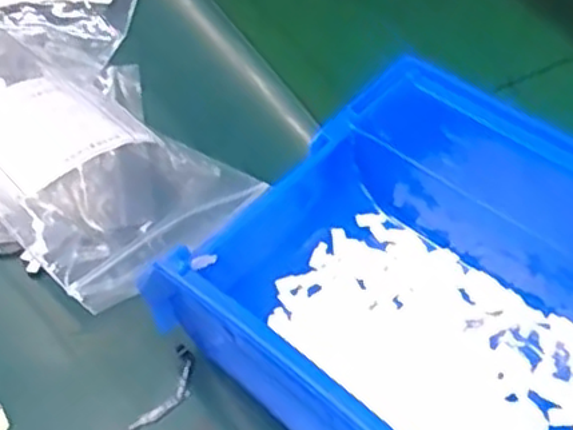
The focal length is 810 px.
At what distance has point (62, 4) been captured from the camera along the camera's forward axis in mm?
417

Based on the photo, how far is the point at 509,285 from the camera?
0.938 ft

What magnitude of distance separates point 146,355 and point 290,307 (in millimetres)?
53

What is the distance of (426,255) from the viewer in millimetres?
296

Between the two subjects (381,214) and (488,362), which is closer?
(488,362)

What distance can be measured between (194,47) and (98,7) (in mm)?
64

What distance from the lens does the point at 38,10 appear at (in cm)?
41.5

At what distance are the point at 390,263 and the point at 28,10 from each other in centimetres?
24.4

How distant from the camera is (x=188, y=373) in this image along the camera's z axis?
0.280 m

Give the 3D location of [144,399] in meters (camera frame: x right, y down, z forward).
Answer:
(-0.048, 0.062, 0.272)

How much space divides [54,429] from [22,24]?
0.234 meters

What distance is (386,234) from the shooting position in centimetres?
30.4

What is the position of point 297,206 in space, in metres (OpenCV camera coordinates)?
(0.004, -0.003, 0.287)

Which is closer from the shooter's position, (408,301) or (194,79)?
(408,301)

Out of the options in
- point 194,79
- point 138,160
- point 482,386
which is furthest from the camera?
point 194,79

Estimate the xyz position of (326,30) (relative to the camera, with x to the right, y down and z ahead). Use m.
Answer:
(0.020, -0.093, 0.408)

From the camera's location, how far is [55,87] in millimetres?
316

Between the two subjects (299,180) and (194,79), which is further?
(194,79)

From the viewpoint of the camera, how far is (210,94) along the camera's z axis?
1.212 ft

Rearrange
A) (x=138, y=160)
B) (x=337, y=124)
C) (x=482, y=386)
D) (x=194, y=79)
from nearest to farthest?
1. (x=482, y=386)
2. (x=337, y=124)
3. (x=138, y=160)
4. (x=194, y=79)

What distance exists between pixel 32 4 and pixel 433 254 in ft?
0.837

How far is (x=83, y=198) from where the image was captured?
329mm

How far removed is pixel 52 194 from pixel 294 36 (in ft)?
0.491
